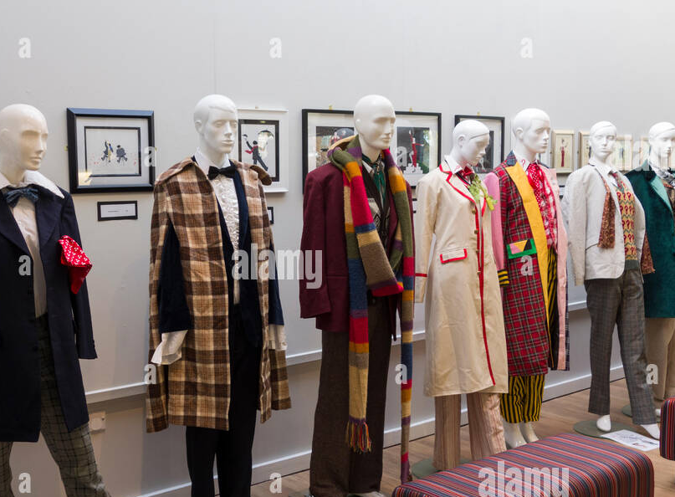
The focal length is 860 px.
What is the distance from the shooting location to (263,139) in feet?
15.1

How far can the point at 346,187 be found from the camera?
4.11 meters

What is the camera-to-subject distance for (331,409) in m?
4.25

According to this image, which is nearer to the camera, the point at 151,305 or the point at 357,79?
the point at 151,305

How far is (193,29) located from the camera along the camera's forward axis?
169 inches

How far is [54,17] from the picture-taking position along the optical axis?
3.79 meters

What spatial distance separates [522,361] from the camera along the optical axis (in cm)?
483

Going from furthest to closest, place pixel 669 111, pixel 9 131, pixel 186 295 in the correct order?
1. pixel 669 111
2. pixel 186 295
3. pixel 9 131

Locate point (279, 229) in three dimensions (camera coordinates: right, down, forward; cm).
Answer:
(-32, -10, 477)

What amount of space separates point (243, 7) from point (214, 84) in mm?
453

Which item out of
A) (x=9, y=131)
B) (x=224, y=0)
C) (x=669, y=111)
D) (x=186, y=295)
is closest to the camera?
(x=9, y=131)

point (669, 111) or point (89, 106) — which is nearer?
point (89, 106)

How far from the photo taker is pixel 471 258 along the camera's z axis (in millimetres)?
4503

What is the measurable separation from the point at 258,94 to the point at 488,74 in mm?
2007

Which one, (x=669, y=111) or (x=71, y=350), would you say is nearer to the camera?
(x=71, y=350)

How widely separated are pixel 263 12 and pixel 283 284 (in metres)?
1.45

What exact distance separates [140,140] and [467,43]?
2.59m

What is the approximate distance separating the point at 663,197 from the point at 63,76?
3.84 meters

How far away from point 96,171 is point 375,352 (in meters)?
1.60

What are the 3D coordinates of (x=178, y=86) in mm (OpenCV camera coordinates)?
(-779, -790, 4228)

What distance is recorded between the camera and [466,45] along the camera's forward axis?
5.78 m

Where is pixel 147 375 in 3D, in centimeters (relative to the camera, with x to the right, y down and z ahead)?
(-87, 58, 389)

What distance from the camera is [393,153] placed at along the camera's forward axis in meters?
5.33
